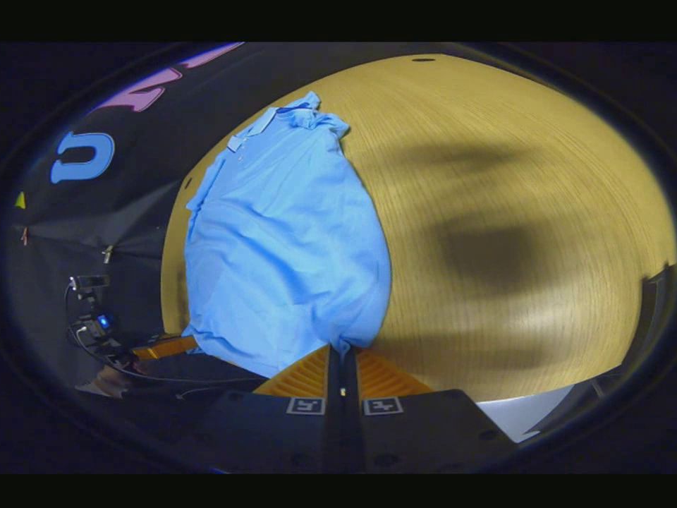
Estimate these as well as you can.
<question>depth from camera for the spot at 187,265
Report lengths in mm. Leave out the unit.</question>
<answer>393</answer>
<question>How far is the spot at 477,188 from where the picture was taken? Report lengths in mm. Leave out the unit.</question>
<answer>137</answer>
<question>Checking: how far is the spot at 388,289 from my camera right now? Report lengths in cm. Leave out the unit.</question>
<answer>15.9</answer>
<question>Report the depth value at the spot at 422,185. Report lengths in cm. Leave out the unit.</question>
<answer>16.4</answer>
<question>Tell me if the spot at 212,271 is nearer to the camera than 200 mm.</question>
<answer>no</answer>
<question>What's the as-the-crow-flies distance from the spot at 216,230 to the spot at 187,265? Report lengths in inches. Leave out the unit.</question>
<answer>5.7</answer>
